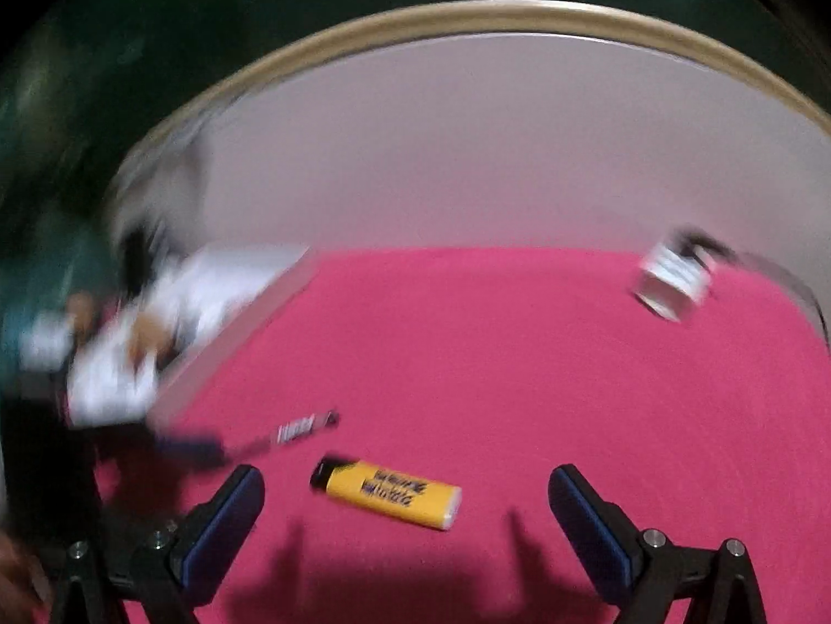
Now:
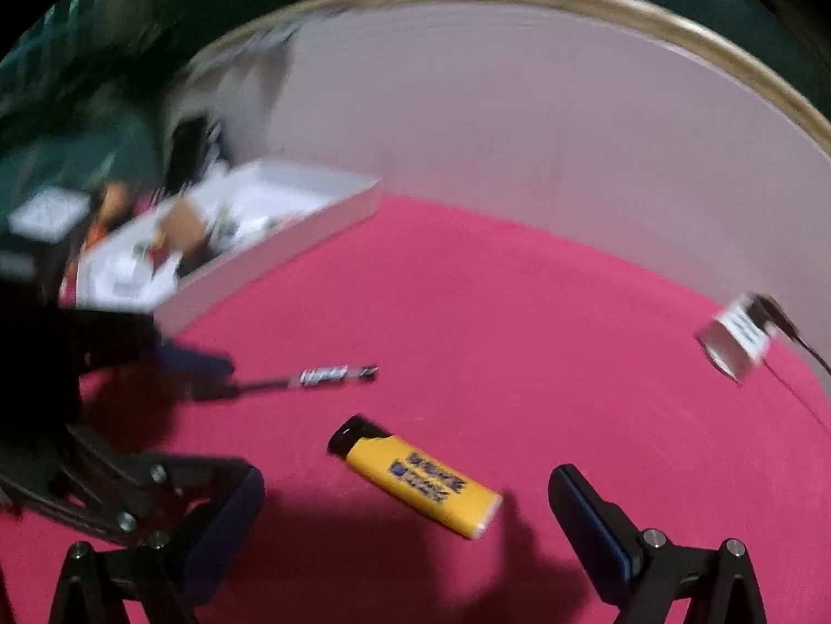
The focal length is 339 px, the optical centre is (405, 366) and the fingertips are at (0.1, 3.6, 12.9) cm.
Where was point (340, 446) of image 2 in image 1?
[319, 481]
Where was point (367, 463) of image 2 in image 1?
[343, 489]
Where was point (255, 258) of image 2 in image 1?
[219, 342]
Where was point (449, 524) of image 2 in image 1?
[420, 521]
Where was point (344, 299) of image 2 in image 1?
[302, 359]
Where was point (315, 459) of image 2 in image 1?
[302, 498]
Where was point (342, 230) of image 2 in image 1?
[288, 299]
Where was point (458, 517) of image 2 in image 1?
[426, 513]
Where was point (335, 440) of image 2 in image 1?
[314, 477]
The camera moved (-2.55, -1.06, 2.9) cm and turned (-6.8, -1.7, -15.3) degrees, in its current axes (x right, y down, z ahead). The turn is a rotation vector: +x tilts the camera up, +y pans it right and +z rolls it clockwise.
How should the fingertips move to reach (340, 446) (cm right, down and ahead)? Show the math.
In image 1: (319, 481)
Lens distortion: too large to triangulate
Estimated depth: about 16.2 cm
Right of the camera = (x - centre x) * depth / focal length = (340 - 405) * 16.2 / 339 = -3.1 cm
Down from the camera = (y - centre y) * depth / focal length = (446 - 366) * 16.2 / 339 = 3.8 cm
From the fingertips = (right, down, depth) - fingertips = (-3.1, 3.8, 16.2) - (0.1, 3.6, 12.9) = (-3.2, 0.2, 3.3) cm
Would the fingertips close on that exact spot? no
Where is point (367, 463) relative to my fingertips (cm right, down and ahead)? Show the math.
In image 1: (343, 489)
Lens distortion: too large to triangulate
Estimated depth: about 15.8 cm
Right of the camera: about -1.9 cm
Down from the camera: about 4.7 cm
From the fingertips = (right, down, depth) - fingertips = (-1.9, 4.7, 15.8) - (0.1, 3.6, 12.9) = (-2.0, 1.1, 2.9) cm
Would the fingertips close on that exact spot? no
